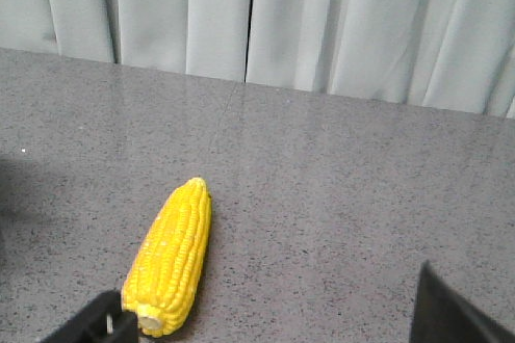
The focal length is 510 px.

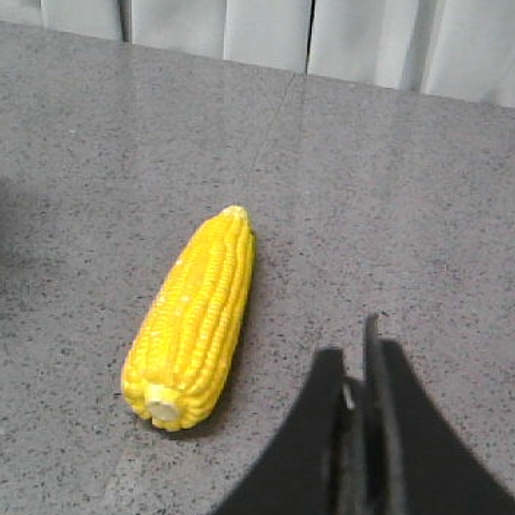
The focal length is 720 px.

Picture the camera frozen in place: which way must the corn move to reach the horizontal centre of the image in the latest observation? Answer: Right
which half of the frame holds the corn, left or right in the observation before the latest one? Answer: Left
